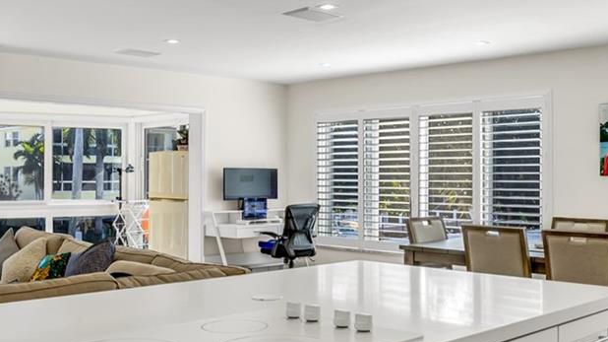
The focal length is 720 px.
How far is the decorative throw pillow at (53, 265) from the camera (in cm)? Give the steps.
Edge pixels: (30, 280), (76, 254)
True size ≈ 36.8 cm
Size in the image = sqrt((76 - 30)^2 + (280 - 254)^2) = 53 px
Depth = focal length * true size / size in the image = 720 * 36.8 / 53 = 499.9 cm
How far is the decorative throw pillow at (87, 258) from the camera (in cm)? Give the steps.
Edge pixels: (66, 265), (115, 257)
True size ≈ 32.3 cm
Size in the image = sqrt((115 - 66)^2 + (265 - 257)^2) = 50 px
Depth = focal length * true size / size in the image = 720 * 32.3 / 50 = 465.1 cm
